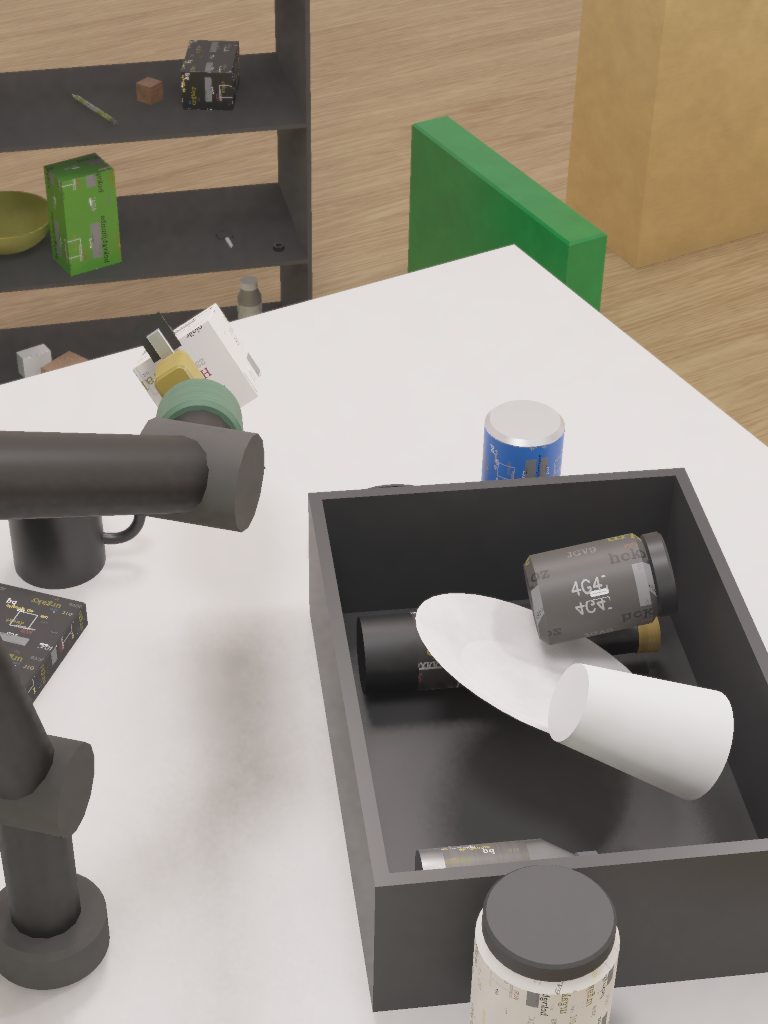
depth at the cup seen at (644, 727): 1.19m
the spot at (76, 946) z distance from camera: 1.18m
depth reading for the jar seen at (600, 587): 1.33m
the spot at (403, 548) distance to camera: 1.46m
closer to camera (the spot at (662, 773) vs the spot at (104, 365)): the spot at (662, 773)
